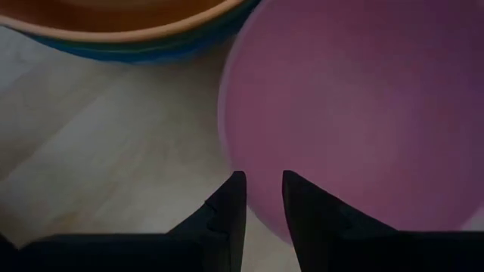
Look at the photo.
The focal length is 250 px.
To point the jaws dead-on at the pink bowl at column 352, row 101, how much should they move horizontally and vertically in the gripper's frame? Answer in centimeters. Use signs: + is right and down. [+6.6, -2.1]
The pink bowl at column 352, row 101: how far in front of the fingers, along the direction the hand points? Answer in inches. 2.9
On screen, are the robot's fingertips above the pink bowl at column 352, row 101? no
